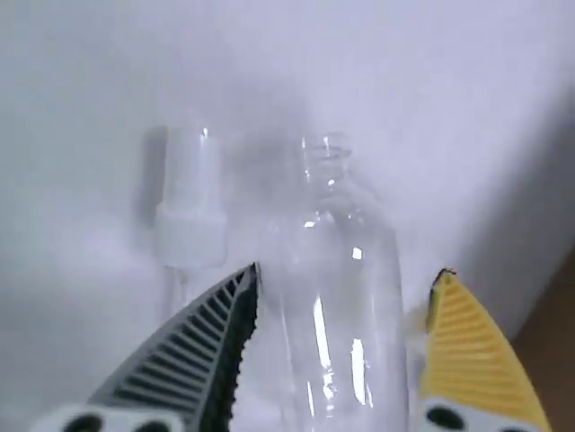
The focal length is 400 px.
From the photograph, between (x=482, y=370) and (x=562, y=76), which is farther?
(x=562, y=76)

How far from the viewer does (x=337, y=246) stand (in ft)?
0.45

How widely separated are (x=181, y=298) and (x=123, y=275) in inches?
0.81

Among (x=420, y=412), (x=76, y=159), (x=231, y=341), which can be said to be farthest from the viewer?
(x=76, y=159)

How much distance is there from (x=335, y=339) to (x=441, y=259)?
46 millimetres

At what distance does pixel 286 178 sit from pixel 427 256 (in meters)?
0.06

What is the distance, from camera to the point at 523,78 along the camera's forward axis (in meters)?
0.13

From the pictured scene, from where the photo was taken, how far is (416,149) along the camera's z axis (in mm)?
132

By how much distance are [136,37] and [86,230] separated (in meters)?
0.06

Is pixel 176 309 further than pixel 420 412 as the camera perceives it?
Yes

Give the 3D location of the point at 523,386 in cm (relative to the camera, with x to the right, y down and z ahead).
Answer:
(4.8, 3.5, 8.3)

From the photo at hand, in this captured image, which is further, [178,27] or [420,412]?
[178,27]

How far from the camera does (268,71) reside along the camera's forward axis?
12.4cm

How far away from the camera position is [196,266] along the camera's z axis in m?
0.14

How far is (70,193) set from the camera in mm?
130

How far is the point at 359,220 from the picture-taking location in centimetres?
13.6

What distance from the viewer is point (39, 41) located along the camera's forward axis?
0.391ft

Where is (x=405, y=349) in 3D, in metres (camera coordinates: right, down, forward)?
(0.042, 0.048, 0.147)

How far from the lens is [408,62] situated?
0.414ft

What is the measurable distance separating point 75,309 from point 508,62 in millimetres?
162

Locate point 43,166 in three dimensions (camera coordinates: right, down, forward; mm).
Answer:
(-77, -16, 127)

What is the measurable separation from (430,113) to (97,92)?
10.4 centimetres

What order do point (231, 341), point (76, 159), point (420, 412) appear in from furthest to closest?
1. point (76, 159)
2. point (231, 341)
3. point (420, 412)
